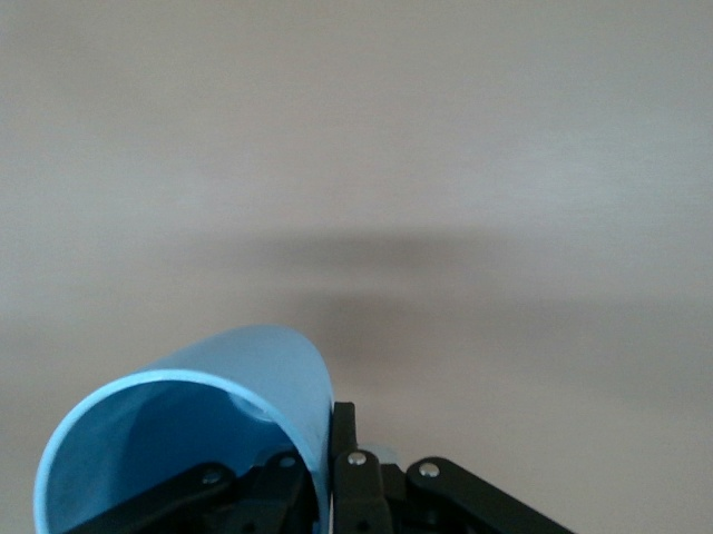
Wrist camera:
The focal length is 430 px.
The surface at column 574, row 275 lies at roughly 31.2 centimeters from the camera.
The z-distance from the camera to the surface at column 120, row 493 is 14.6 centimeters.
Of the surface at column 413, row 441 and the surface at column 168, row 308, the one with the larger depth is the surface at column 168, row 308.
